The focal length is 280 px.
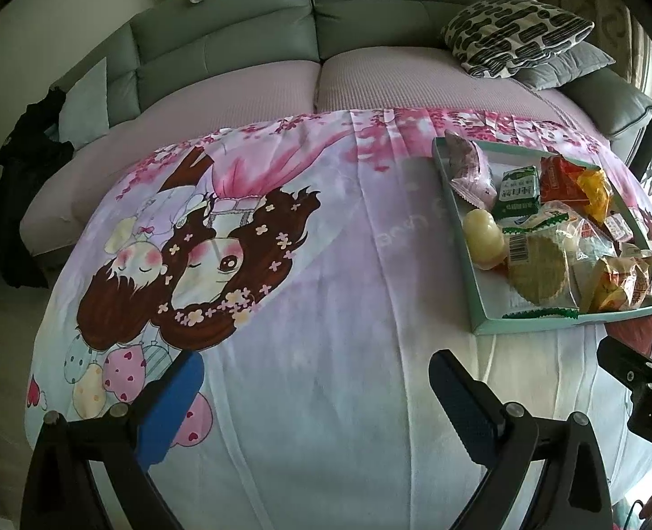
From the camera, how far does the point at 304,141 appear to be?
0.354 m

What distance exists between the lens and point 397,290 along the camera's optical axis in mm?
213

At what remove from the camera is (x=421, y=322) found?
195 mm

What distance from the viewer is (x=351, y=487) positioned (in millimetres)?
135

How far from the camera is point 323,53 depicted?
30.11 inches

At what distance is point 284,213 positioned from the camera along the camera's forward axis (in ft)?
0.919

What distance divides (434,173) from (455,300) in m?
0.160

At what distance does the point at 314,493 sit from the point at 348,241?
0.206 metres

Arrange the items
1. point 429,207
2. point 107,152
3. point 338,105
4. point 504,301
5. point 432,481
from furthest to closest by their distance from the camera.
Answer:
point 107,152
point 338,105
point 429,207
point 504,301
point 432,481

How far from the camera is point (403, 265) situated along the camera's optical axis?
0.225 meters

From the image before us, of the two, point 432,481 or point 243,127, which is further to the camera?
point 243,127

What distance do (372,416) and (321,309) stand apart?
3.59 inches

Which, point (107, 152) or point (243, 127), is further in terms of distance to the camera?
point (107, 152)

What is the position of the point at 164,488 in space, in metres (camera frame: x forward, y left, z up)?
(0.134, 0.126, -0.176)

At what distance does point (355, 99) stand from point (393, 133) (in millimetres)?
182

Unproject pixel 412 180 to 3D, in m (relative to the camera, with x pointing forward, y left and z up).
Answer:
(0.282, -0.095, 0.093)

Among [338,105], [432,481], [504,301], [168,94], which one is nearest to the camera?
[432,481]

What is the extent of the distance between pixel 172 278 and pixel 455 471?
30.2 cm

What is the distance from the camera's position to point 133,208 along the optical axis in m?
0.329

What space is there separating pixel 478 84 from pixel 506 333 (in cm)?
54.4

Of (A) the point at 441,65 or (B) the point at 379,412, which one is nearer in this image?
(B) the point at 379,412

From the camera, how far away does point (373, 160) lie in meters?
0.310

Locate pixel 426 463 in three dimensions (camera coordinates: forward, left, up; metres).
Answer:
(0.136, -0.067, -0.128)
